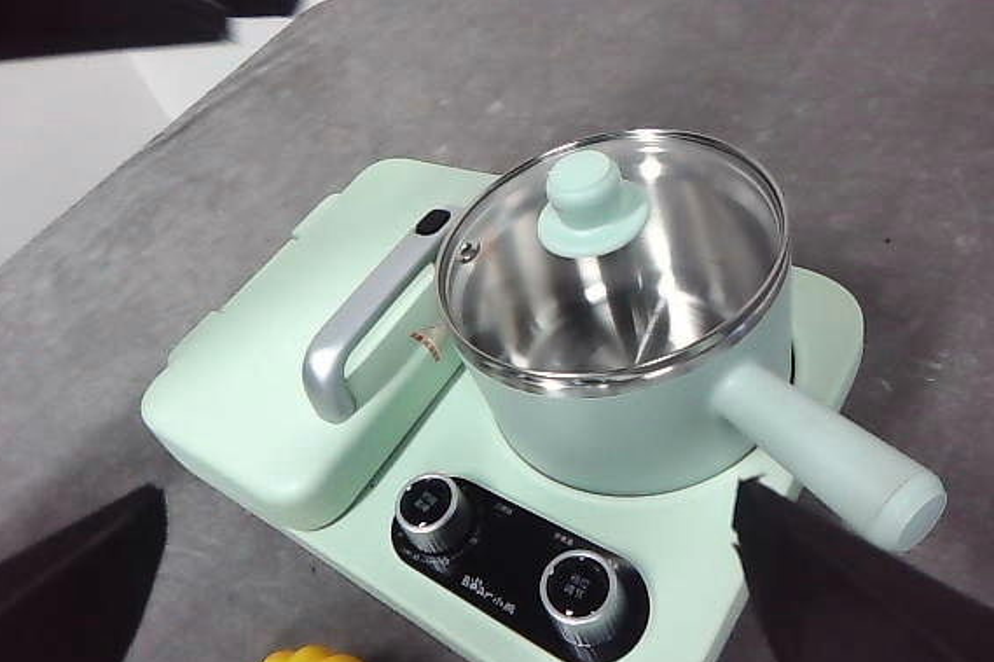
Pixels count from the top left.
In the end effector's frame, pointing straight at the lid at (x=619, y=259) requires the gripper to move down.
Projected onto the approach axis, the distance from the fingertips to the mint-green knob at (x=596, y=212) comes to 21.4 centimetres.
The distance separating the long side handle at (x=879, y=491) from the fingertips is 20.1 centimetres.
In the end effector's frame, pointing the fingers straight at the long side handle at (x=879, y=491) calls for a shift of 14.2 centimetres to the right and 7.6 centimetres down.
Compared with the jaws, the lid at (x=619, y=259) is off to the right.
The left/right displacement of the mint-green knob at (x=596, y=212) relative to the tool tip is 6.0 centimetres to the right.
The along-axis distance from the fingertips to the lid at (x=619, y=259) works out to 21.0 centimetres.
